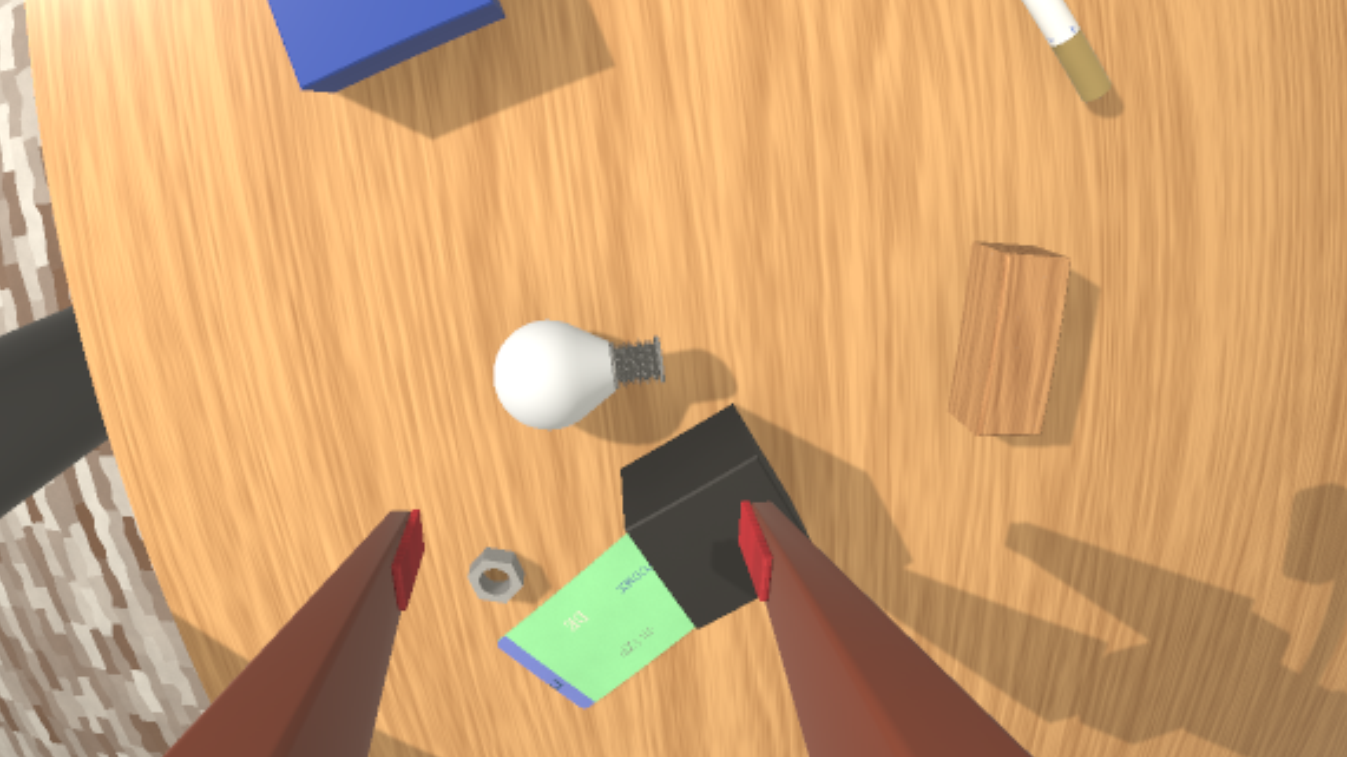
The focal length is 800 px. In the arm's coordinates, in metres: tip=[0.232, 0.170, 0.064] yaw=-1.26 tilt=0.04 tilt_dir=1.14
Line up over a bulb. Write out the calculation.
Bulb: pixel (567, 371)
Going straight down, the gripper lands at: (586, 398)
Error right in the image ≈ -0.006 m
Error up in the image ≈ 0.010 m
Image right, in the arm's axes = (cos(yaw), sin(yaw)) = (cos(-1.26), sin(-1.26)) = (0.306, -0.952)
Image up, in the arm's axes = (-sin(yaw), cos(yaw)) = (0.952, 0.306)
Move = error right × image right + error up × image up = -0.006 × (0.306, -0.952) + 0.010 × (0.952, 0.306) = (0.008, 0.009) m
New position = tip + move = (0.232, 0.170) + (0.008, 0.009) = (0.240, 0.179) m
Distance to move = √(0.008² + 0.009²) = 0.012 m
Lined up already (within 0.02 m)? 0.012 < 0.02, so yes
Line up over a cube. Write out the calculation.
Cube: pixel (701, 512)
Going straight down, the gripper lands at: (586, 398)
Error right in the image ≈ 0.036 m
Error up in the image ≈ -0.035 m
Image right, in the arm's axes = (cos(yaw), sin(yaw)) = (cos(-1.26), sin(-1.26)) = (0.306, -0.952)
Image up, in the arm's axes = (-sin(yaw), cos(yaw)) = (0.952, 0.306)
Move = error right × image right + error up × image up = 0.036 × (0.306, -0.952) + (-0.035) × (0.952, 0.306) = (-0.022, -0.045) m
New position = tip + move = (0.232, 0.170) + (-0.022, -0.045) = (0.210, 0.125) m
Distance to move = √((-0.022)² + (-0.045)²) = 0.050 m
Lined up already (within 0.02 m)? 0.050 ≥ 0.02, so no
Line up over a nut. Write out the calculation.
Nut: pixel (489, 586)
Going straight down, the gripper lands at: (586, 398)
Error right in the image ≈ -0.042 m
Error up in the image ≈ -0.091 m
Image right, in the arm's axes = (cos(yaw), sin(yaw)) = (cos(-1.26), sin(-1.26)) = (0.306, -0.952)
Image up, in the arm's axes = (-sin(yaw), cos(yaw)) = (0.952, 0.306)
Move = error right × image right + error up × image up = -0.042 × (0.306, -0.952) + (-0.091) × (0.952, 0.306) = (-0.099, 0.012) m
New position = tip + move = (0.232, 0.170) + (-0.099, 0.012) = (0.133, 0.182) m
Distance to move = √((-0.099)² + 0.012²) = 0.100 m
Lined up already (within 0.02 m)? 0.100 ≥ 0.02, so no
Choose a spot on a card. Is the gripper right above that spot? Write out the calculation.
Card: pixel (600, 626)
Going straight down, the gripper lands at: (586, 398)
Error right in the image ≈ 0.002 m
Error up in the image ≈ -0.114 m
Image right, in the arm's axes = (cos(yaw), sin(yaw)) = (cos(-1.26), sin(-1.26)) = (0.306, -0.952)
Image up, in the arm's axes = (-sin(yaw), cos(yaw)) = (0.952, 0.306)
Move = error right × image right + error up × image up = 0.002 × (0.306, -0.952) + (-0.114) × (0.952, 0.306) = (-0.108, -0.037) m
New position = tip + move = (0.232, 0.170) + (-0.108, -0.037) = (0.124, 0.133) m
Distance to move = √((-0.108)² + (-0.037)²) = 0.114 m
Lined up (within 0.02 m)? 0.114 ≥ 0.02, so no
